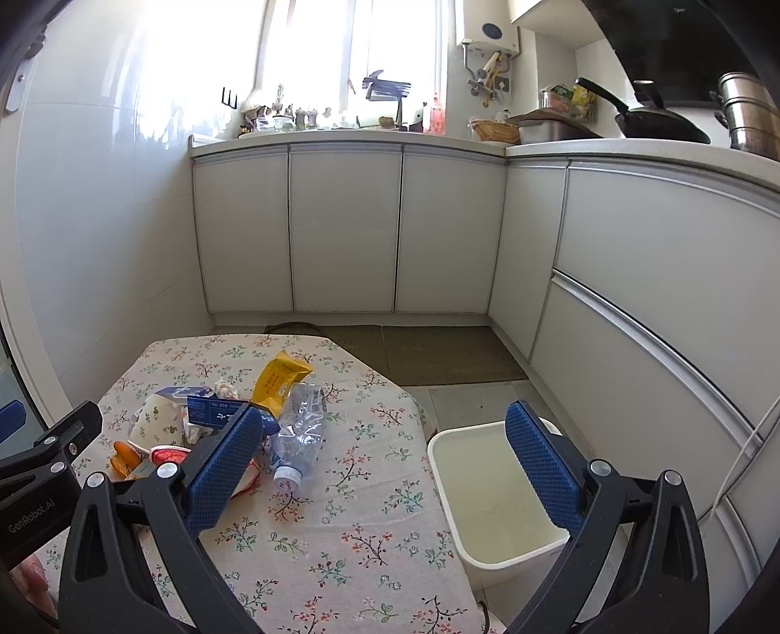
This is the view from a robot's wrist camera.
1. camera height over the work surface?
13.2 inches
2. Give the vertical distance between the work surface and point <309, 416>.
1.0 inches
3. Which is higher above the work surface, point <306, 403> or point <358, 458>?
Point <306, 403>
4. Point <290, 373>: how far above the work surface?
1.2 inches
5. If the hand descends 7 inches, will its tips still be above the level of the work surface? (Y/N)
Y
